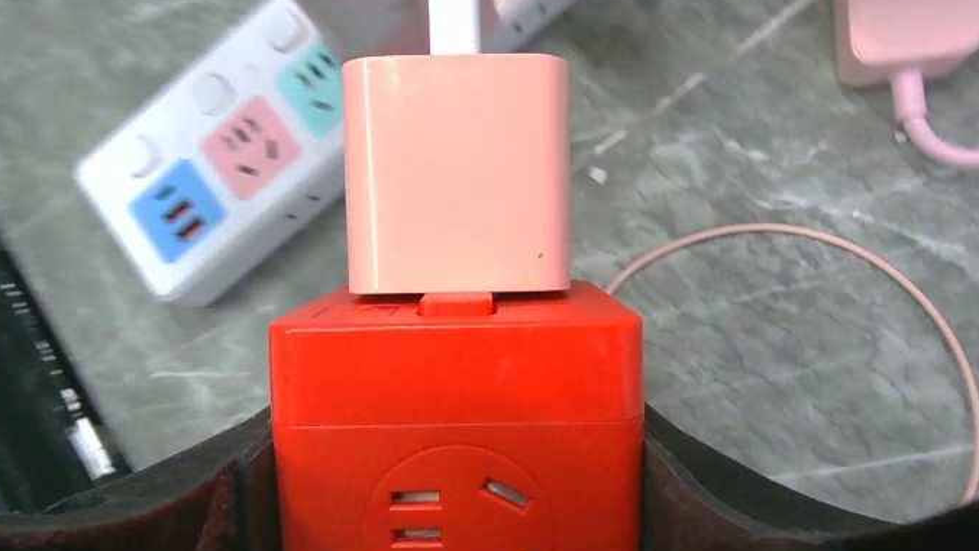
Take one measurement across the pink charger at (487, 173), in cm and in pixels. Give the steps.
Physical size ≈ 3.9 cm
Endpoints: (346, 175), (566, 172)
Size in pixels = √((566 - 346)² + (175 - 172)²) = 220 px
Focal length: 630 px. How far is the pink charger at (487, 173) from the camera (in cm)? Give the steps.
Distance from the camera = focal length × physical size / size in pixels = 630 × 3.9 / 220 = 11.2 cm
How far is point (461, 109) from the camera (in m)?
0.110
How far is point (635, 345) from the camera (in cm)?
9.8
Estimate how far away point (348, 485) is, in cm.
9.7
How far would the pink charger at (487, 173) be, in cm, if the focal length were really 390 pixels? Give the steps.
Distance from the camera = focal length × physical size / size in pixels = 390 × 3.9 / 220 = 6.9 cm
